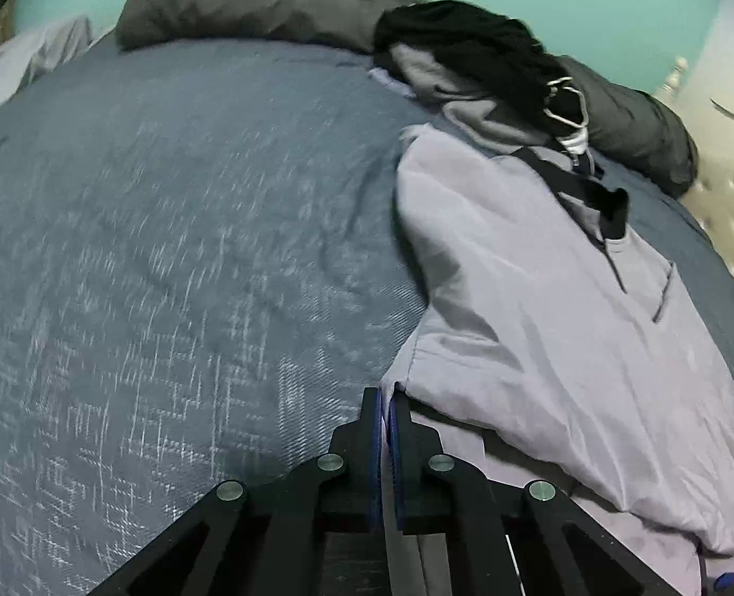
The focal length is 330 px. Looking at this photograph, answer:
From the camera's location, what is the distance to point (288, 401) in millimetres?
125

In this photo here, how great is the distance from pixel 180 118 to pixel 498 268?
1.021 ft

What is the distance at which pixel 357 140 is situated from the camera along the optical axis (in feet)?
0.910

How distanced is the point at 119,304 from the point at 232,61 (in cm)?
48.1

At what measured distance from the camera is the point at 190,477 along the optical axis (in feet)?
0.315

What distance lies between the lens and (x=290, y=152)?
0.238 meters

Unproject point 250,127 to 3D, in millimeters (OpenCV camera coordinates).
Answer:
(-106, -154, 254)

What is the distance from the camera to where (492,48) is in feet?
1.150

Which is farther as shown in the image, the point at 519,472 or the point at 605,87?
the point at 605,87

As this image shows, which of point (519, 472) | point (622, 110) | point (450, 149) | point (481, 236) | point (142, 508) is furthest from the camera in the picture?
point (622, 110)

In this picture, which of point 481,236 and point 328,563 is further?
point 481,236

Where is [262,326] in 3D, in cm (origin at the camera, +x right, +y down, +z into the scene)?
(-4.7, 1.2, 14.2)

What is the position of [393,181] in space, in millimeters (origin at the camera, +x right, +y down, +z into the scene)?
(20, -91, 244)

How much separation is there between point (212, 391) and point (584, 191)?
0.433 m

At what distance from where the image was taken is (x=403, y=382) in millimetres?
128

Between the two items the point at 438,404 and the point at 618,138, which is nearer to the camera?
the point at 438,404

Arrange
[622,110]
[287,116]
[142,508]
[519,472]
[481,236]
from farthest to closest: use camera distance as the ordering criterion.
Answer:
[622,110], [287,116], [481,236], [519,472], [142,508]

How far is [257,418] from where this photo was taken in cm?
11.7

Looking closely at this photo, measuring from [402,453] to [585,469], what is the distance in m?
0.103

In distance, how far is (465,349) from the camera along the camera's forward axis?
13.7 cm

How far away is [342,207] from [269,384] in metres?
0.126

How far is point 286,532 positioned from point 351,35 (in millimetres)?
732

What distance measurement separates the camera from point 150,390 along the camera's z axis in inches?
4.27
